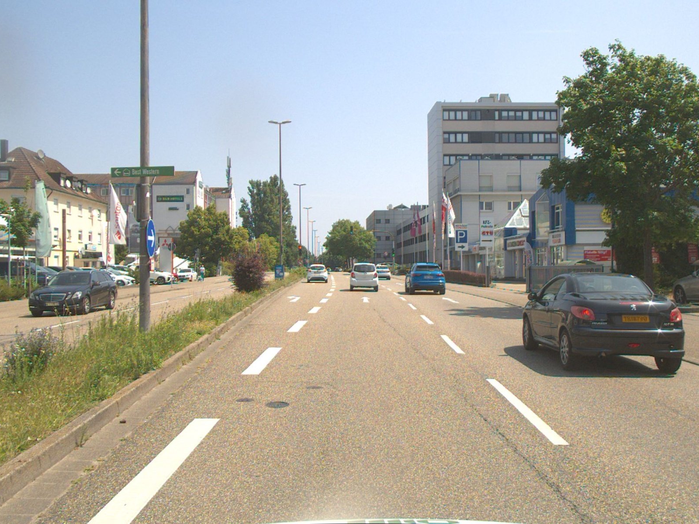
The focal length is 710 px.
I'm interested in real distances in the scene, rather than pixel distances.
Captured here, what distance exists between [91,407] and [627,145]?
18.2 m

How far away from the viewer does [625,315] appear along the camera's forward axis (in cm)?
913

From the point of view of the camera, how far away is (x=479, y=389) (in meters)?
9.07

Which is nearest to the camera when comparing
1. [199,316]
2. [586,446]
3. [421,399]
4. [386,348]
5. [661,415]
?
[586,446]

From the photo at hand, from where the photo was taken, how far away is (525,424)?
23.2 feet

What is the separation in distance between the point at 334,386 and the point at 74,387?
325cm

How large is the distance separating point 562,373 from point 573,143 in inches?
623

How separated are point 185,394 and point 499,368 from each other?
4835 mm

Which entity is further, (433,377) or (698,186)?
(698,186)

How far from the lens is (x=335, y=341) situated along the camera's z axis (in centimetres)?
1476

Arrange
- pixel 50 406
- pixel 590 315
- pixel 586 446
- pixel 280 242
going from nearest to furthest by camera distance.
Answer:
pixel 586 446
pixel 50 406
pixel 590 315
pixel 280 242

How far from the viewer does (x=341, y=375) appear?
10192 millimetres

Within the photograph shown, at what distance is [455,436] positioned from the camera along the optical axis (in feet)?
21.8

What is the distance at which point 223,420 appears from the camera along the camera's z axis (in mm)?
7250

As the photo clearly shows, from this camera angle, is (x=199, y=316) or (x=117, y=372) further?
(x=199, y=316)

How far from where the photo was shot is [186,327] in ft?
43.2

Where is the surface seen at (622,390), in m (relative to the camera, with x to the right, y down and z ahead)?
(3.47, 1.56, 8.92)

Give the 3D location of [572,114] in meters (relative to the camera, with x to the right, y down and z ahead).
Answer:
(7.34, -4.61, 23.01)

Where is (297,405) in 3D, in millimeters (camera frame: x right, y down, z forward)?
(-589, 1547, 8027)

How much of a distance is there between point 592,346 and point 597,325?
32 cm

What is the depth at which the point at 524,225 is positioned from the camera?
66666mm

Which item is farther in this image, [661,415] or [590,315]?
[590,315]

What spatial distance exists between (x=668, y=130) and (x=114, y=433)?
21.7 metres
